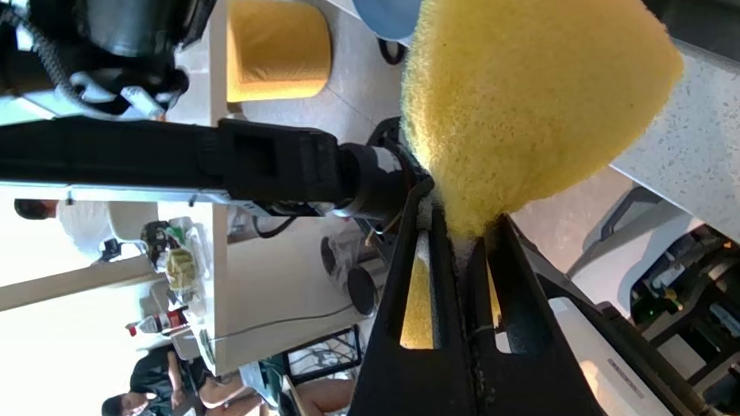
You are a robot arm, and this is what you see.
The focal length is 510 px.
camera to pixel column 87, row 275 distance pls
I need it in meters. 3.880
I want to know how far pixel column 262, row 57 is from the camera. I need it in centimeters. 221.8
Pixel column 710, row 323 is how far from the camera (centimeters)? 91.3
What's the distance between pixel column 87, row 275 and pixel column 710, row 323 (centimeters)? 402.5
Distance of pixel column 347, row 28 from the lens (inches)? 89.3
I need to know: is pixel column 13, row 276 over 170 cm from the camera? Yes
